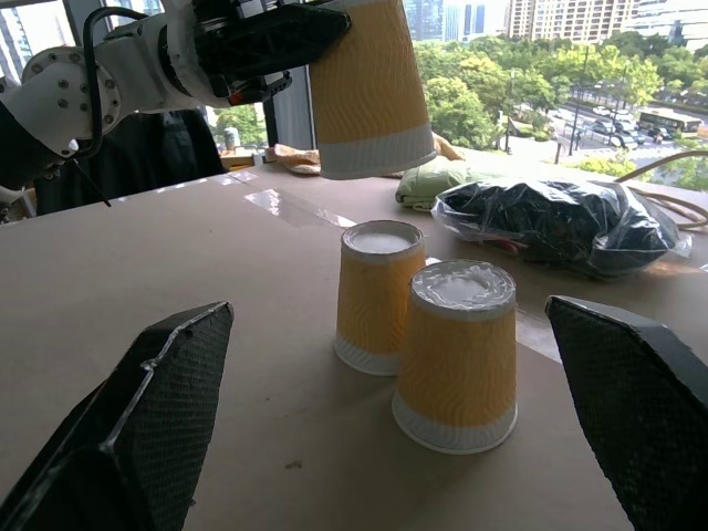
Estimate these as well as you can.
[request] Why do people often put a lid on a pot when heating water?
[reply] A lid traps heat and steam, so the water boils sooner.
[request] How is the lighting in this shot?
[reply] Bright daylight from the windows, with a dimmer foreground.
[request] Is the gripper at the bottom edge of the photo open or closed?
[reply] It is open, with its two black fingers spread wide apart.
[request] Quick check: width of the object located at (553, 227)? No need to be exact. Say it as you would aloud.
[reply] eight centimetres
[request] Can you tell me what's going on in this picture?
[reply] Two upside-down paper cups stand on a table in front of a gripper, while another robot arm holds a third cup above the table near windows overlooking trees and city buildings.
